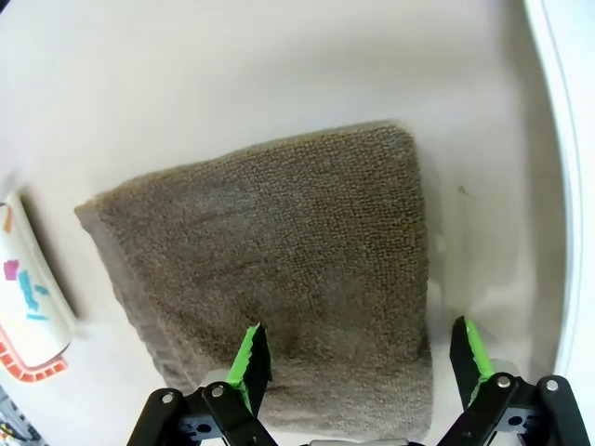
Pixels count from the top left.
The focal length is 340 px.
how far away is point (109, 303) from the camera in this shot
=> Looks like 191 millimeters.
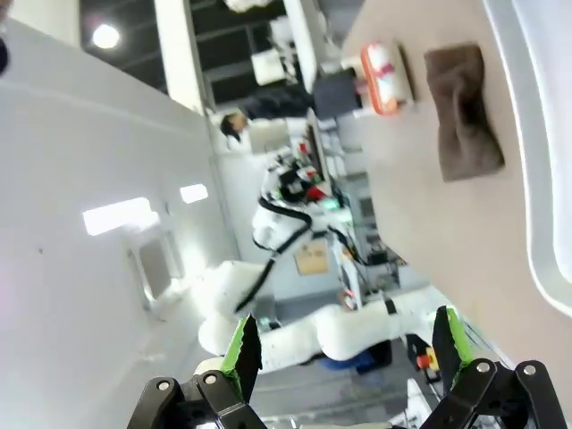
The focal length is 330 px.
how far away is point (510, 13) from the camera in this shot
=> Looks like 189 millimeters.
